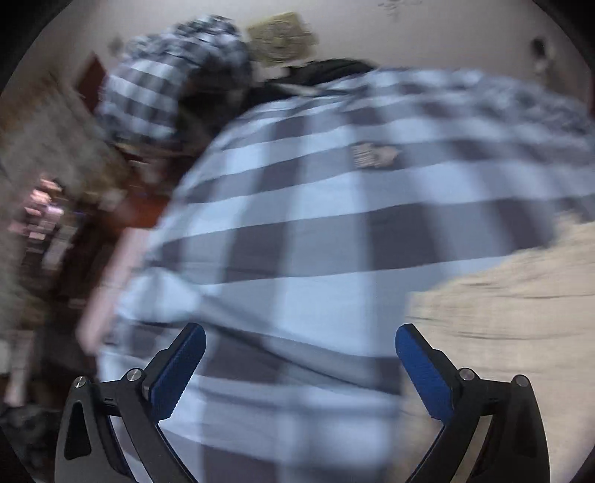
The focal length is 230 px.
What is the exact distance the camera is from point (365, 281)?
0.216m

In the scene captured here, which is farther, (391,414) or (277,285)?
(277,285)

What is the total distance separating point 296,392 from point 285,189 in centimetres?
26.7

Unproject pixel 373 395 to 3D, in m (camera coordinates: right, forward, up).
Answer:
(0.059, 0.156, -0.113)

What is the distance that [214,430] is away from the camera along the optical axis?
16.3cm

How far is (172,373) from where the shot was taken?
0.071 metres

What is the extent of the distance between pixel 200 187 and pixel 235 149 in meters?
0.127

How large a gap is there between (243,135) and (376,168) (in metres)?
0.367

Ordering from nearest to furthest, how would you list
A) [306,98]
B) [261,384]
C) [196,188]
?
1. [261,384]
2. [196,188]
3. [306,98]

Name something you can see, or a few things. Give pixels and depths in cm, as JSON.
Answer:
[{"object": "bedspread", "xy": [316, 223], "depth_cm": 27.6}]

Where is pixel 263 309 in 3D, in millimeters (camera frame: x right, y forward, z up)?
(-39, 227, -53)

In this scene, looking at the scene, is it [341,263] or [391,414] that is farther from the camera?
[341,263]

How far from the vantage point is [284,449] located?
0.474 ft

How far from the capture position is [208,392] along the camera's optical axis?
0.187 m

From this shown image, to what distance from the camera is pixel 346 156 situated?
0.342 meters

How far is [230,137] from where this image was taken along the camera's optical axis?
1.728 feet

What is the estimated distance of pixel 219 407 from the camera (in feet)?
0.579

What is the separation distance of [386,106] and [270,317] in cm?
51.8
